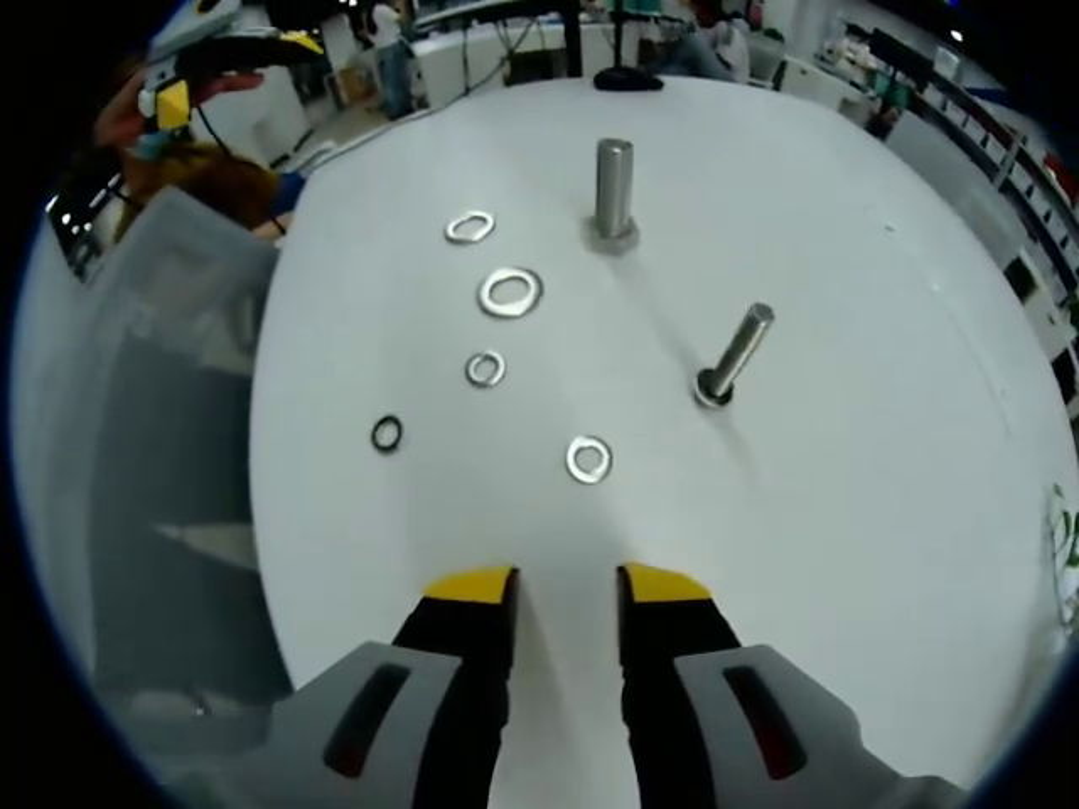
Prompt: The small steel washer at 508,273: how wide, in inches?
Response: The estimated width of the small steel washer at 508,273 is 1.4 inches.

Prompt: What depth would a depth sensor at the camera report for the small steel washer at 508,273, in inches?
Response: The small steel washer at 508,273 appears at a camera distance of 7.6 inches.

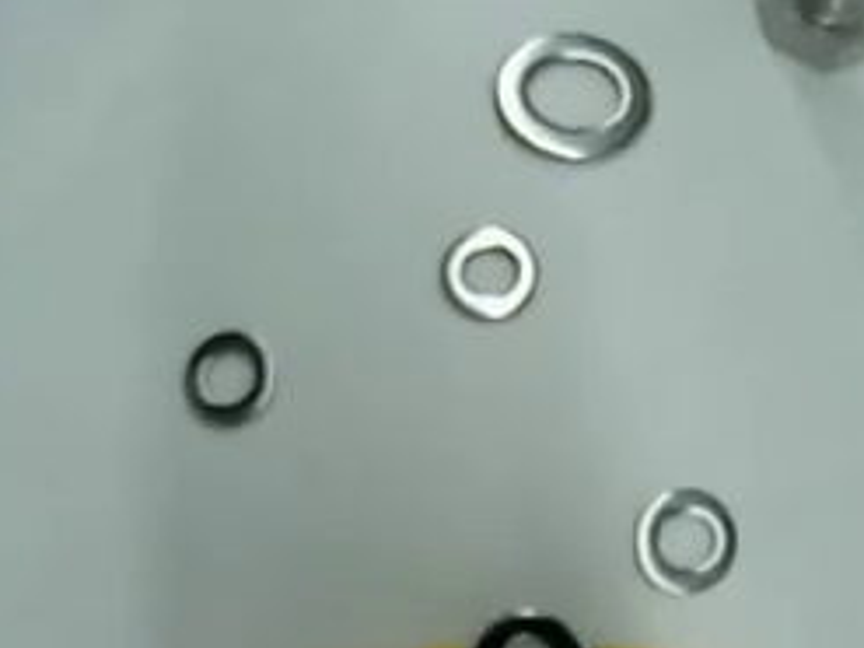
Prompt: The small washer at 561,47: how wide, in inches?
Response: The estimated width of the small washer at 561,47 is 1.4 inches.

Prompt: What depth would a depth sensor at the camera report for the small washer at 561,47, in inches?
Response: The small washer at 561,47 appears at a camera distance of 6.6 inches.

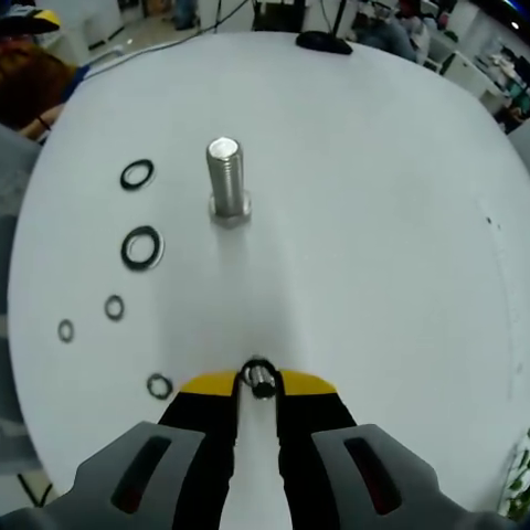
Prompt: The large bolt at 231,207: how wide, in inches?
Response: The estimated width of the large bolt at 231,207 is 0.7 inches.

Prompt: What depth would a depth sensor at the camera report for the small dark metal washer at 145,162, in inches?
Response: The small dark metal washer at 145,162 appears at a camera distance of 7.3 inches.

